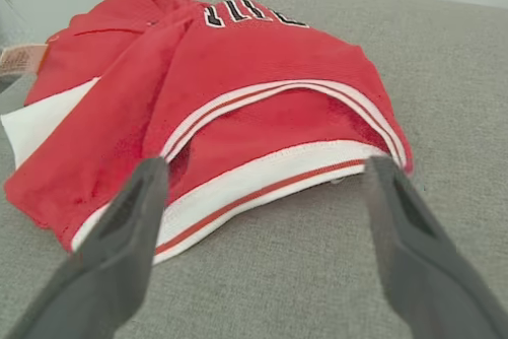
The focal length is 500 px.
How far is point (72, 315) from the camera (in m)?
0.069
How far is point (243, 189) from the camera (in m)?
0.223
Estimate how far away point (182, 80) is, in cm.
26.8
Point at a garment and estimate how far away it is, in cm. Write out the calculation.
Location: (214, 86)
Endpoints: (14, 171), (357, 47)
Size in the image = sqrt((357 - 14)^2 + (171 - 47)^2) = 365 px
Actual size: about 19.4 cm
Distance from the camera = focal length * actual size / size in the image = 500 * 19.4 / 365 = 26.6 cm
